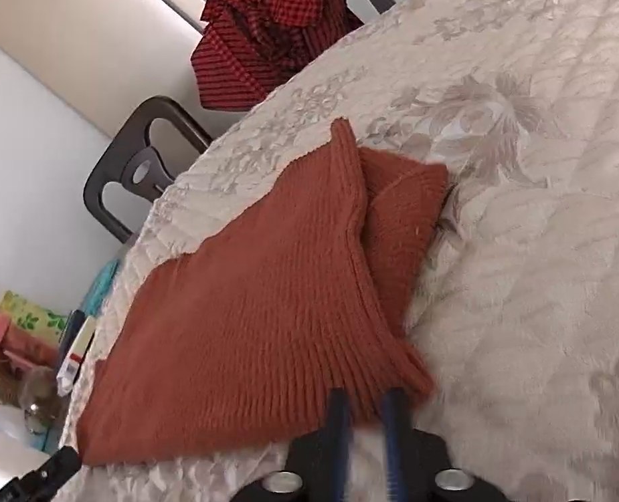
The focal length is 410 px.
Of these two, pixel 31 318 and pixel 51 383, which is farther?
pixel 31 318

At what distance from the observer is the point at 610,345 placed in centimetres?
8.6

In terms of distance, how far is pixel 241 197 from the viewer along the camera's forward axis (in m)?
0.379

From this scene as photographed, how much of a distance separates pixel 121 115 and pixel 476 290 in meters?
1.279

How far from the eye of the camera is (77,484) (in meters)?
0.292

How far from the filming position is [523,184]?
0.143 m

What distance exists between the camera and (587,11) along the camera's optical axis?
0.587 ft

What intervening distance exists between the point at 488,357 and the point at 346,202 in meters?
0.092

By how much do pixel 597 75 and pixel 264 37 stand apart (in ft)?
2.396

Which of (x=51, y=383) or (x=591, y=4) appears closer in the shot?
(x=591, y=4)

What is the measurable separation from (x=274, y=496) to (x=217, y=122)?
96.4 cm

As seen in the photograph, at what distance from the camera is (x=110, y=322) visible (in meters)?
0.518

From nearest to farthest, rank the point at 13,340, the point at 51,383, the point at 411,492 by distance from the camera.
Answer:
1. the point at 411,492
2. the point at 51,383
3. the point at 13,340

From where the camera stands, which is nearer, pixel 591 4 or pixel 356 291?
pixel 356 291

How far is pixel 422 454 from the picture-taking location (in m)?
0.079

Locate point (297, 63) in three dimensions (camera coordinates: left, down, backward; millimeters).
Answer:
(32, -365, -744)

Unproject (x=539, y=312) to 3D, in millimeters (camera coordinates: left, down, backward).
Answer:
(-68, 17, -109)

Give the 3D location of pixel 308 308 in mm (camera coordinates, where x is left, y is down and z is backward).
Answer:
(0, 22, -157)

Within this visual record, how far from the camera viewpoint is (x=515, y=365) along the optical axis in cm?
10.5

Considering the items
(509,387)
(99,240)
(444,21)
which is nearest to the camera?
(509,387)

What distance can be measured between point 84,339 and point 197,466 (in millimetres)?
497

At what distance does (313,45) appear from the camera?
0.728m

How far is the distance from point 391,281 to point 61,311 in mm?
998
